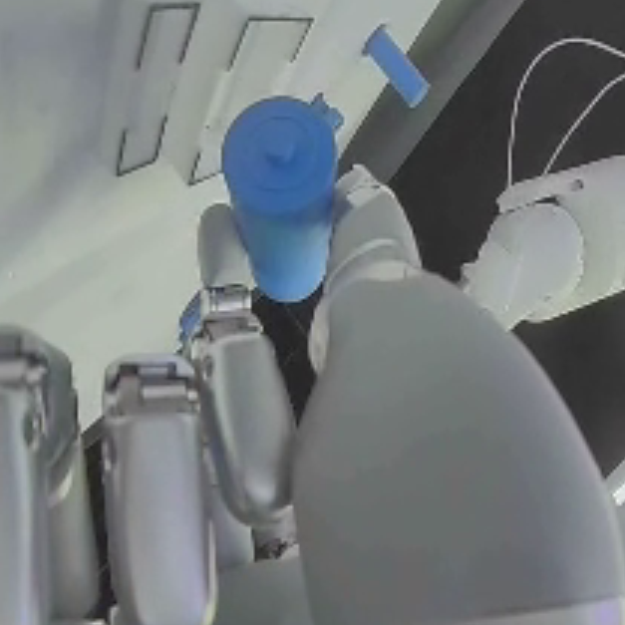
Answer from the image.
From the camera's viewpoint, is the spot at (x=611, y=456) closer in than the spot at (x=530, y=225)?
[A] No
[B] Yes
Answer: [A] No
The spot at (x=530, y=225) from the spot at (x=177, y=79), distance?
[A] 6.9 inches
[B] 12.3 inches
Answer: [B] 12.3 inches
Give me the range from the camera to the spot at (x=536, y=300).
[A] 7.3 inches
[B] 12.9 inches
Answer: [B] 12.9 inches
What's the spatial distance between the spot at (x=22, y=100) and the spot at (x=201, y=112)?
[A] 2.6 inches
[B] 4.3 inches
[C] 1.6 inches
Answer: [A] 2.6 inches
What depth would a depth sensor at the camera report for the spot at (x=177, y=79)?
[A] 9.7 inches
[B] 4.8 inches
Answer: [B] 4.8 inches
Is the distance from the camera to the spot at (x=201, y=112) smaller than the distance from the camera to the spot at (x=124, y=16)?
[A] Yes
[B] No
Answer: [B] No
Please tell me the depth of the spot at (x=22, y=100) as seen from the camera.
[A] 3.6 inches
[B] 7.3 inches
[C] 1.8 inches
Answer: [A] 3.6 inches
